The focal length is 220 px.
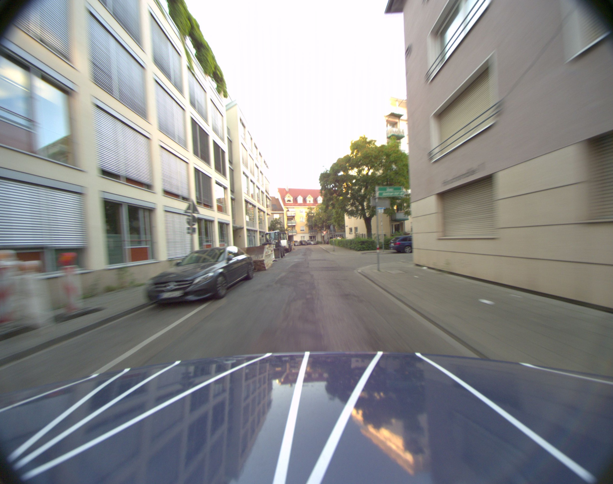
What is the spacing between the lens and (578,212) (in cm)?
358

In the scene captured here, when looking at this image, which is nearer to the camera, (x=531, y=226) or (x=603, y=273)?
(x=603, y=273)

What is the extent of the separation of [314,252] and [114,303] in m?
18.5

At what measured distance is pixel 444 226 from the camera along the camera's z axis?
7.53 m

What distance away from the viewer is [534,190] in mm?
4238

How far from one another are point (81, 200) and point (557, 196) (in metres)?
11.9

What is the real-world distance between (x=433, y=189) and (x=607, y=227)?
15.4 feet

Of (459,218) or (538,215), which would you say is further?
(459,218)

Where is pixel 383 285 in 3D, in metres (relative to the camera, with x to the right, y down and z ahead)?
(2.35, 1.27, 6.73)

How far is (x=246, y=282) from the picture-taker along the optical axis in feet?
27.2

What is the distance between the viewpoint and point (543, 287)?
4164 mm

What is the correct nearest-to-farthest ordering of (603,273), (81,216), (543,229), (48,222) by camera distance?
(603,273), (543,229), (48,222), (81,216)

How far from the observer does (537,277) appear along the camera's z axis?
4284 mm

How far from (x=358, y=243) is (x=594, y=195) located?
60.2 ft

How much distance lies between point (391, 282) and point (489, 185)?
12.0 ft

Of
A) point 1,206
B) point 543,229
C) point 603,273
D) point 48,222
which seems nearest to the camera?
point 603,273

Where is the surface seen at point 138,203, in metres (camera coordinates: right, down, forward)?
(-7.07, -1.73, 8.98)

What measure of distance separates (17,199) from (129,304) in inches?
141

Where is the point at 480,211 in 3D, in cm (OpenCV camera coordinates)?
(475, -90, 593)

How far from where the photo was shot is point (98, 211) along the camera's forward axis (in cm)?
729

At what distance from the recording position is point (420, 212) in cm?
871

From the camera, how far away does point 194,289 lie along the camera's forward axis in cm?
500

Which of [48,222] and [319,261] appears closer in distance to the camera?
[48,222]
